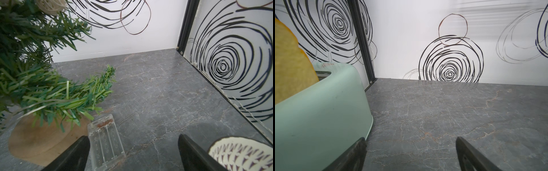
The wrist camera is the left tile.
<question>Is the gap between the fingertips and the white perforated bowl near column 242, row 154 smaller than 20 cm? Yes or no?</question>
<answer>yes</answer>
